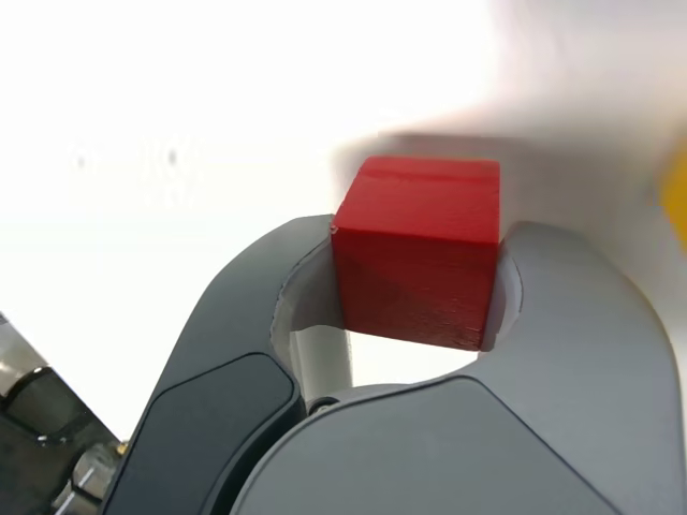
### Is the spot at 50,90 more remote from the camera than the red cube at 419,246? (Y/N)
Y

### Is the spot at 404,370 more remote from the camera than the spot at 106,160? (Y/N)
Y

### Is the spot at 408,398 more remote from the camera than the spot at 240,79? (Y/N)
N

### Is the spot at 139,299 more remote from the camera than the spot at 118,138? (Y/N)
Y

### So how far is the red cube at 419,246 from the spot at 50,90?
184 mm

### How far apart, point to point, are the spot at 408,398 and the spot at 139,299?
257 mm

